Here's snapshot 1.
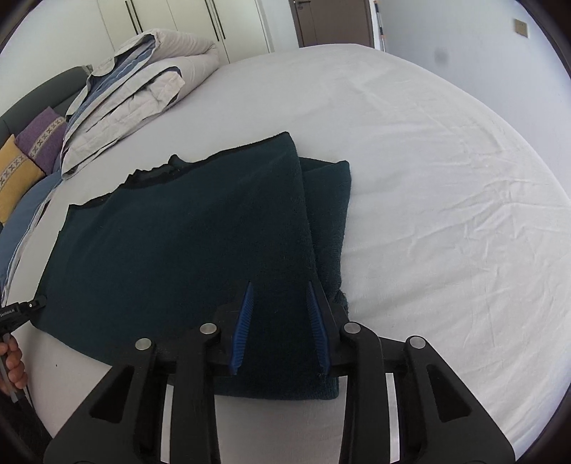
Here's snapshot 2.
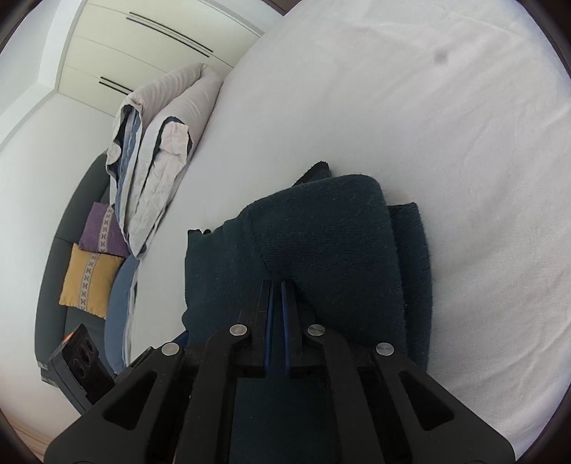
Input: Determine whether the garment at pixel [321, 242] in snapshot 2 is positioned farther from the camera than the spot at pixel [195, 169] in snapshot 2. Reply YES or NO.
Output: NO.
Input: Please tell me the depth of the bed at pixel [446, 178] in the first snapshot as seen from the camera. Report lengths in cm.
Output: 16.8
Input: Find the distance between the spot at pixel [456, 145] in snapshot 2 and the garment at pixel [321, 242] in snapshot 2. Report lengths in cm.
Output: 10.6
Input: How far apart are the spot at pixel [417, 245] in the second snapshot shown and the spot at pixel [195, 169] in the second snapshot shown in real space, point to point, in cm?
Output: 58.1
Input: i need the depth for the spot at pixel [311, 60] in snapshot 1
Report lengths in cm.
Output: 63.7
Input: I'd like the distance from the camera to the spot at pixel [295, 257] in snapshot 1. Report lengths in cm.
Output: 13.9
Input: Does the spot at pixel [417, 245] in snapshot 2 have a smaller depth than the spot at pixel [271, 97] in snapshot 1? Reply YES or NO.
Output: YES.
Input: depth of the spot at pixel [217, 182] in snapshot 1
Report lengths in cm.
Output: 20.9
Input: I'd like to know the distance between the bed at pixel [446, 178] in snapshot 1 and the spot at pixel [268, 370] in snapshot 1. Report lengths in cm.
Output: 22.6
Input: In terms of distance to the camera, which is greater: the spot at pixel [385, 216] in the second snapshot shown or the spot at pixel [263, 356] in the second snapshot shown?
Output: spot at pixel [385, 216] in the second snapshot shown
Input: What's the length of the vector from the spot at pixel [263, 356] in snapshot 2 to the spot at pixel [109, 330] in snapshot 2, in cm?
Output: 133.6
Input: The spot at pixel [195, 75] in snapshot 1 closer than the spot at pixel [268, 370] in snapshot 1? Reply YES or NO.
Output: NO.
